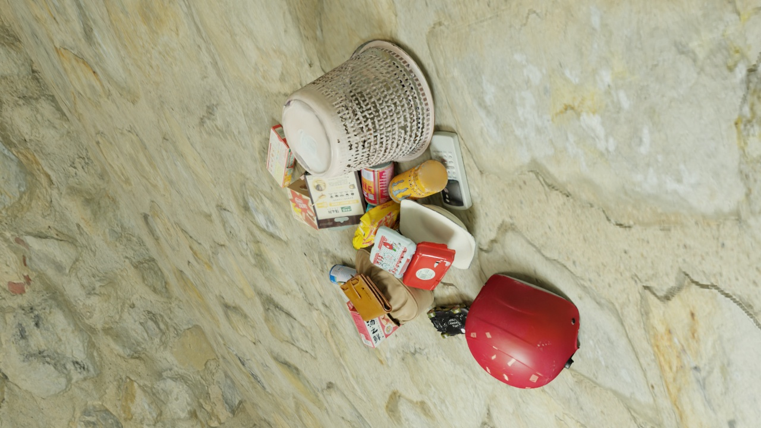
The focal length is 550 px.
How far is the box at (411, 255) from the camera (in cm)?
108.6
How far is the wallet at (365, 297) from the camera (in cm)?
122.2
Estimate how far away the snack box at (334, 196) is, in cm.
113.9
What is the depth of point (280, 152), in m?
1.33
